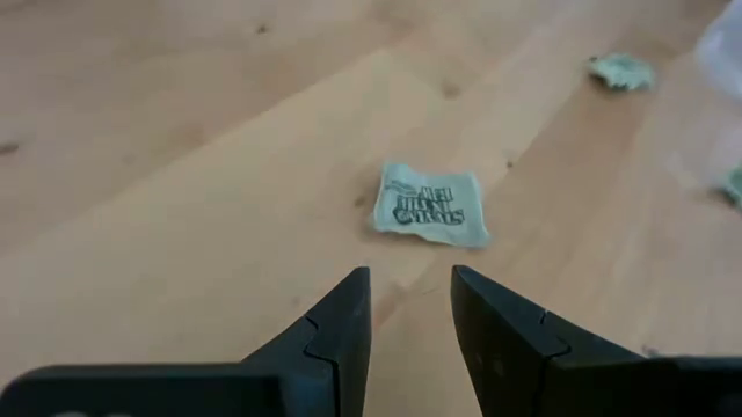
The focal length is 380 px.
longest extent of the packet ... 4.8 centimetres
the packet z distance from camera ... 15.9 centimetres
